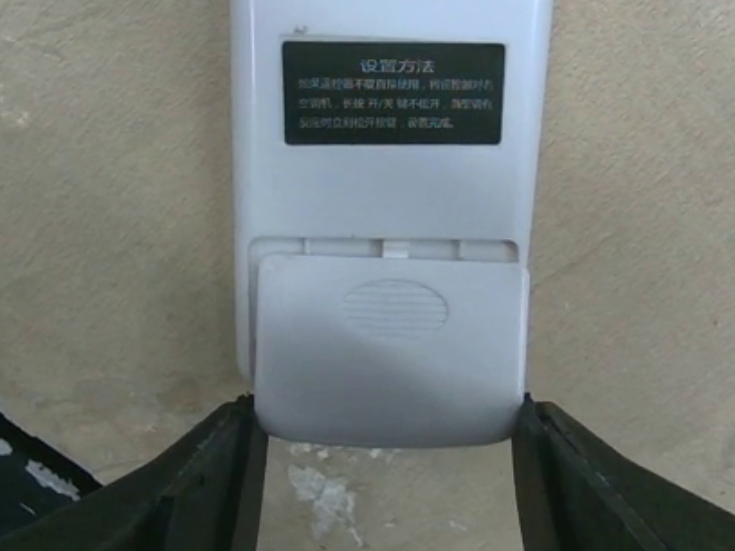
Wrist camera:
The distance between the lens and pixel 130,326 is 6.3 in.
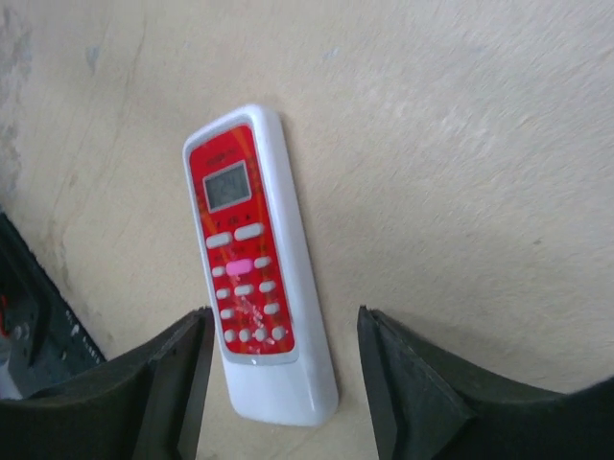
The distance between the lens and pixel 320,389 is 6.2 in.
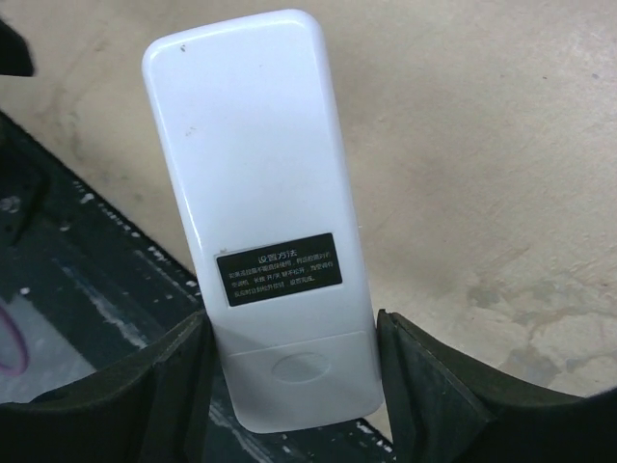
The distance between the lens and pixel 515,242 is 8.7 in.
